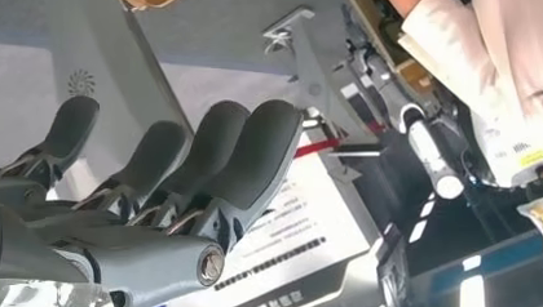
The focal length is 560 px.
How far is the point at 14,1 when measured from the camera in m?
1.70

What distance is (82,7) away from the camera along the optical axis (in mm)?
1434

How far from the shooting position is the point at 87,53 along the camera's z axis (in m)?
1.41

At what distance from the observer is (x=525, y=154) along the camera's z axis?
80.03 inches

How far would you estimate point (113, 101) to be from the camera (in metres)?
1.39

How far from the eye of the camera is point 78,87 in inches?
55.60

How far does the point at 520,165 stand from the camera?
2.04 metres

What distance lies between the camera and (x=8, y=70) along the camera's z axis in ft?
6.74
